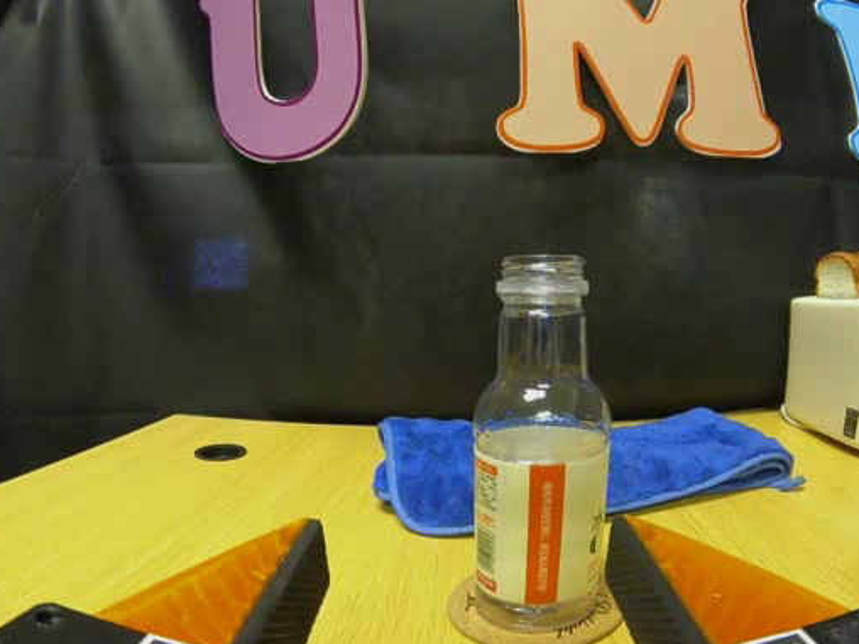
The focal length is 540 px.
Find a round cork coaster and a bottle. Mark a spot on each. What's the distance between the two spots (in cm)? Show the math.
Round cork coaster: at (543, 641), depth ≈ 18.6 cm
Bottle: at (543, 404), depth ≈ 19.9 cm
Gap across the image ≈ 12.2 cm
Depth gap = 19.9 − 18.6 = 1.3 cm
Total distance = √(gap across the image² + depth gap²) = √(12.2² + 1.3²) = 12.3 cm
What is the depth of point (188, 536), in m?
0.29
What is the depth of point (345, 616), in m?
0.21
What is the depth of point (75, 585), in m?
0.20
